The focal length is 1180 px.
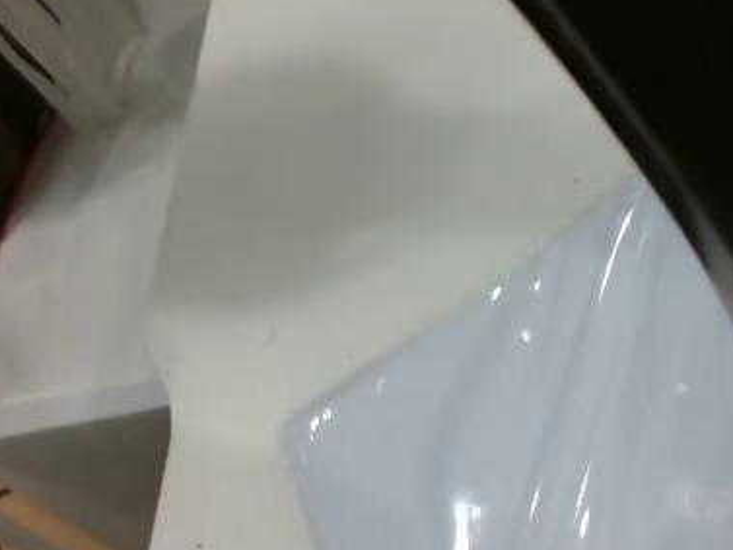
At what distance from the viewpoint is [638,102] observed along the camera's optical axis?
0.275 feet

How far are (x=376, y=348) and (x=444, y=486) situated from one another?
0.059 metres

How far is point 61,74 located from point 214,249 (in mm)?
675

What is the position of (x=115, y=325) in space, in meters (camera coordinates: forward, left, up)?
(0.920, 0.192, -0.039)

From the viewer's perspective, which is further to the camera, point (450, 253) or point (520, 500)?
point (450, 253)

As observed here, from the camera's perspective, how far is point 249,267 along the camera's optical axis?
418 millimetres

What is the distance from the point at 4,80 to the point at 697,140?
3.573ft

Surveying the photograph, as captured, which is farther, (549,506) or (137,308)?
(137,308)

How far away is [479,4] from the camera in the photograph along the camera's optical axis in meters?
0.426

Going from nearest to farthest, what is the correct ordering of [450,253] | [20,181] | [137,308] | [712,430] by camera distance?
[712,430], [450,253], [137,308], [20,181]

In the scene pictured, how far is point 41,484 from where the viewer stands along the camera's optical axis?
100.3cm

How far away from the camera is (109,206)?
39.61 inches

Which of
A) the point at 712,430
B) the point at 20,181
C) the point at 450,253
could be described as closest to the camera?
the point at 712,430

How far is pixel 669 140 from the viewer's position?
3.41 inches

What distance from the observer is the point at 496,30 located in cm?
41.4

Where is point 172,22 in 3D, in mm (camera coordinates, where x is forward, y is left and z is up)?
(1110, 179, 233)

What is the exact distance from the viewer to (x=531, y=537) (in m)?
0.297

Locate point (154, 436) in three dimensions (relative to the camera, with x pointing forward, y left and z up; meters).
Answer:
(0.900, 0.159, -0.122)

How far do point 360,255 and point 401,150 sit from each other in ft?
0.139

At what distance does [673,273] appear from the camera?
1.018ft

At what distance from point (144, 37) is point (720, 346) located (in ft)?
2.982

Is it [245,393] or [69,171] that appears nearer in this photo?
[245,393]

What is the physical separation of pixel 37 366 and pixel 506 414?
2.272 ft
